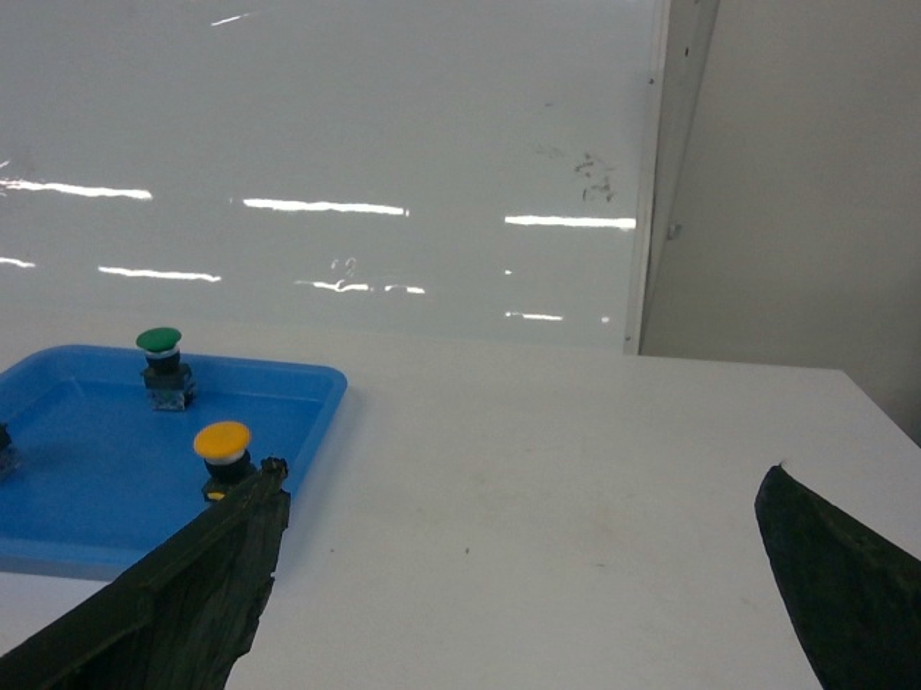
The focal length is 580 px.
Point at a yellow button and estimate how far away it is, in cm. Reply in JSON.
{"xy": [225, 439], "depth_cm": 41.7}
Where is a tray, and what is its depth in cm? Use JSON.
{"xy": [110, 475], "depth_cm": 48.0}
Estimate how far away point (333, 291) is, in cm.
73.9
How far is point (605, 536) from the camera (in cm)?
46.4
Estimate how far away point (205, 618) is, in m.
0.075
